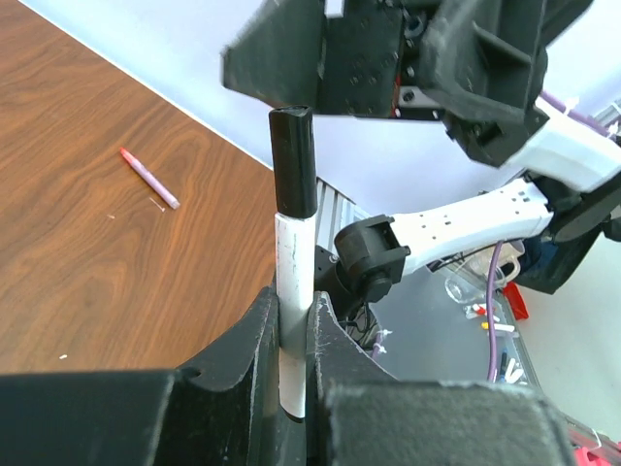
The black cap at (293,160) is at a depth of 10.6 cm.
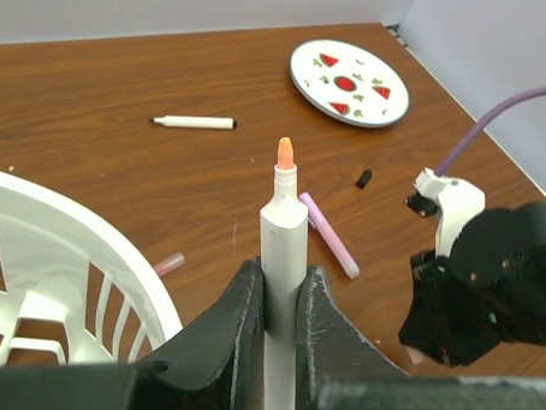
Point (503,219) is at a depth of 28.6 cm.
